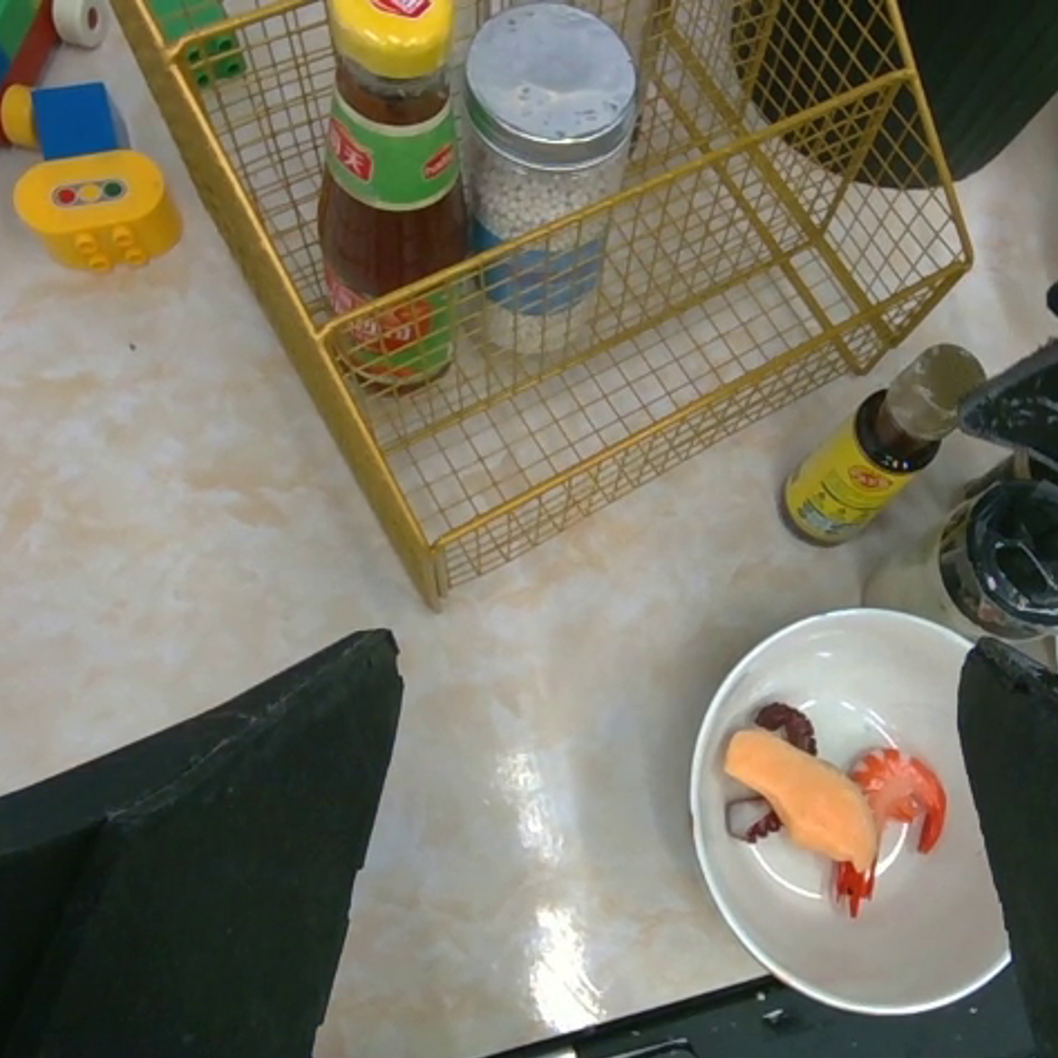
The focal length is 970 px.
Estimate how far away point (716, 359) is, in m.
0.50
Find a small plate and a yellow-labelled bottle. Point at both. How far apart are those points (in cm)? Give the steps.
Small plate: at (860, 665), depth ≈ 42.9 cm
Yellow-labelled bottle: at (853, 475), depth ≈ 40.7 cm
Offset in the image plane ≈ 8.3 cm
Depth offset = 42.9 - 40.7 = 2.2 cm
Total distance = √(offset in the image plane² + depth offset²) = √(8.3² + 2.2²) = 8.6 cm
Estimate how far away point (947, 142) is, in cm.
50.8
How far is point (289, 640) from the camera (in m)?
0.43
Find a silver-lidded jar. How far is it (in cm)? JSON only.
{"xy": [551, 79], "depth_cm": 30.9}
